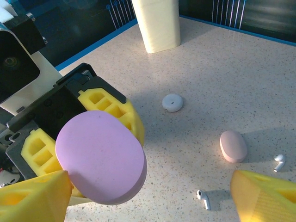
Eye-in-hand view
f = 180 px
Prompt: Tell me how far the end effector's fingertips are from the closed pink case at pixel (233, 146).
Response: 10.8 inches.

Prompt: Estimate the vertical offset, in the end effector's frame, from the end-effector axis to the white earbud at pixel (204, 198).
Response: 7.3 inches down.

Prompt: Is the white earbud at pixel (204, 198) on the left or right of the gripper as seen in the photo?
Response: Right.

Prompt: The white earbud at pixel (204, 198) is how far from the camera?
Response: 11.6 inches.

